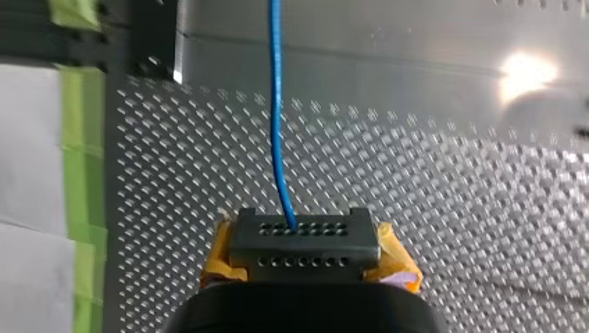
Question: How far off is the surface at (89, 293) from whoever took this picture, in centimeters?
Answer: approximately 54.8 centimeters

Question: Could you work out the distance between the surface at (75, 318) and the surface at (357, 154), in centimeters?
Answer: approximately 43.7 centimeters

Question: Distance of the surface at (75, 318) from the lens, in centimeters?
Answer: approximately 56.5 centimeters

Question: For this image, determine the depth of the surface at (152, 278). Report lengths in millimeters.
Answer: approximately 528 millimeters

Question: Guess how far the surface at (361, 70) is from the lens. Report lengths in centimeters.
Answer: approximately 41.9 centimeters

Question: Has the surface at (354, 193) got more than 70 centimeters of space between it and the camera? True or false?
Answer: false

